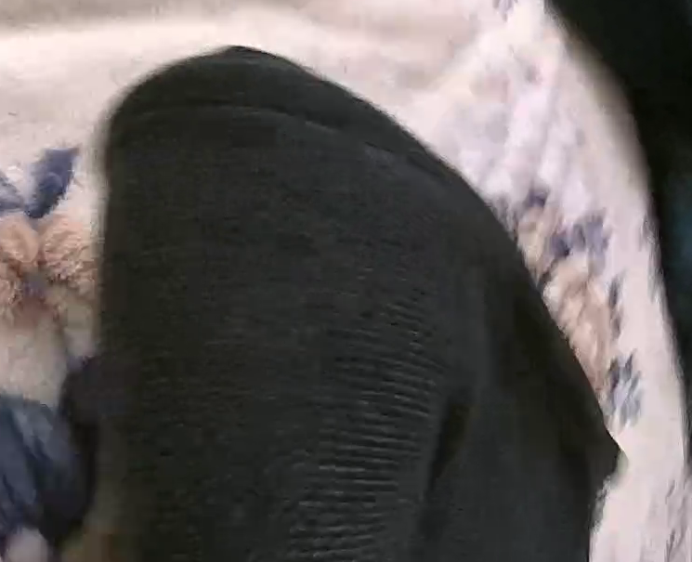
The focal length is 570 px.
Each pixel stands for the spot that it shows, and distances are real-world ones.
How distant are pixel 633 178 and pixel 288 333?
0.499m

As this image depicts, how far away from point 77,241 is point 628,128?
537mm

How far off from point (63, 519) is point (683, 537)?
2.051ft

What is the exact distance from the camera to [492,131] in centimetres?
29.6

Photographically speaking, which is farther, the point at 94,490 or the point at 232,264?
the point at 94,490

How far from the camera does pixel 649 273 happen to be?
1.525 ft

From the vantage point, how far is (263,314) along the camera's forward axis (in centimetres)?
8.5

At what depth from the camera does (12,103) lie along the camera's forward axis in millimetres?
121

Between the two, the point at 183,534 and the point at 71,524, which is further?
the point at 71,524

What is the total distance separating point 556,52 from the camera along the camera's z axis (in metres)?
0.415

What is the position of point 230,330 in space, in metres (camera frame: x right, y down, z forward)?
(-0.017, 0.007, 0.083)

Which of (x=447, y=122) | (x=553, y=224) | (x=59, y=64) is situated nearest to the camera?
(x=59, y=64)

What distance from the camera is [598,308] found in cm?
35.6

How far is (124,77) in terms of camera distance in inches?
5.78

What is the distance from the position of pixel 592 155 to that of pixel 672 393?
9.72 inches

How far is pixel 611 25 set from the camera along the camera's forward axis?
43.5 cm

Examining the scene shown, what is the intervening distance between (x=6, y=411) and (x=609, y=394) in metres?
0.354

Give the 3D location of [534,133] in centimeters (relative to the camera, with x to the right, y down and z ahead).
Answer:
(12.0, -9.7, 33.8)

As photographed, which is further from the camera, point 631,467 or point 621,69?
point 621,69

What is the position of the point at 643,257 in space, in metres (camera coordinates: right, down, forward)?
(0.267, -0.032, 0.459)

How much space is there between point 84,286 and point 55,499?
0.051 metres

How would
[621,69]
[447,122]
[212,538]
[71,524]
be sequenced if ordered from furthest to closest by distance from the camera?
[621,69] > [447,122] > [71,524] > [212,538]

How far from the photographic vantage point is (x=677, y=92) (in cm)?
44.9
